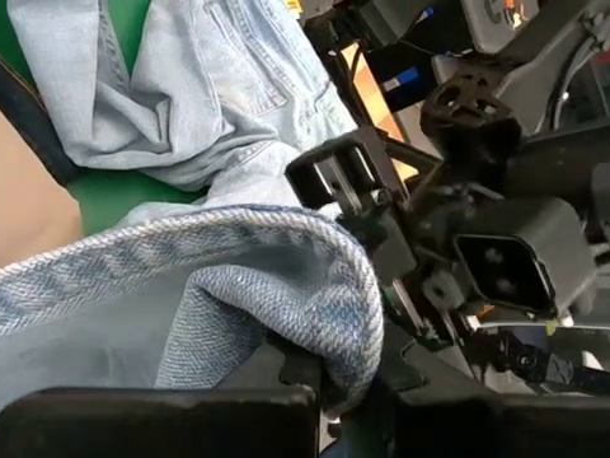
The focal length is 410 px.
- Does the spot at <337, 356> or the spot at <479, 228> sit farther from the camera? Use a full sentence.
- Of the two, the spot at <337, 356> and the spot at <479, 228>, the farther is the spot at <479, 228>.
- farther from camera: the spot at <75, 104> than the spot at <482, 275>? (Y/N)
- Y
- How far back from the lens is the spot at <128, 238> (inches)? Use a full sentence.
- Relative to the camera, the spot at <128, 238> sits at a depth of 3.5 in.
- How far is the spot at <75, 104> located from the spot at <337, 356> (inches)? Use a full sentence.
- The spot at <75, 104> and the spot at <337, 356> sit about 11.5 in from each other.
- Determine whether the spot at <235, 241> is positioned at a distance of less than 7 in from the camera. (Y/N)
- Y
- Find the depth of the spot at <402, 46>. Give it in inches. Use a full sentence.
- The spot at <402, 46> appears at a camera distance of 35.6 in.
